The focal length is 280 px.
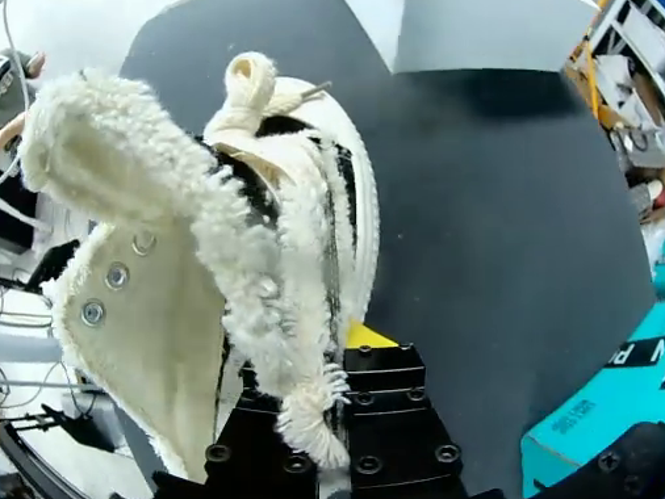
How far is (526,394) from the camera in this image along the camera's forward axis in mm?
178

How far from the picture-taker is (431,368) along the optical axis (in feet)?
0.63

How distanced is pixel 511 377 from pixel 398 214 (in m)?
0.18

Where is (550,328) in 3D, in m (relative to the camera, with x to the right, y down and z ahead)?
(0.195, 0.079, 0.188)

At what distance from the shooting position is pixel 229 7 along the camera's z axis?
0.968ft

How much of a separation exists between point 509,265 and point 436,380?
0.368 ft

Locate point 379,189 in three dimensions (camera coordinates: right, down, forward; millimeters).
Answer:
(38, -49, 221)

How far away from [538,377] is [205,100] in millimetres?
435

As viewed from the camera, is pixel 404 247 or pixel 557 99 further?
pixel 557 99

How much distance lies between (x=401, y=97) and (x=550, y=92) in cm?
22.5

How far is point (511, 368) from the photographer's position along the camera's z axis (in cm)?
18.5

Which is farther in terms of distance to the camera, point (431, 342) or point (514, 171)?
point (514, 171)

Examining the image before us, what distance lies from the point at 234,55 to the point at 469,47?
27.5cm

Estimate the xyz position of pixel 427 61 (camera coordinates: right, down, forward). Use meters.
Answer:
(0.100, -0.195, 0.230)

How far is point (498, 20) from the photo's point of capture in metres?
0.17

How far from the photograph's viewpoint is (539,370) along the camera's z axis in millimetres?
182

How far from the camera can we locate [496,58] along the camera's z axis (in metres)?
0.23

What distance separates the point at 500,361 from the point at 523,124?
244 millimetres

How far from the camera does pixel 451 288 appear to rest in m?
0.20

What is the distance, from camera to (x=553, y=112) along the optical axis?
0.23 meters

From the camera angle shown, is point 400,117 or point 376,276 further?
point 400,117
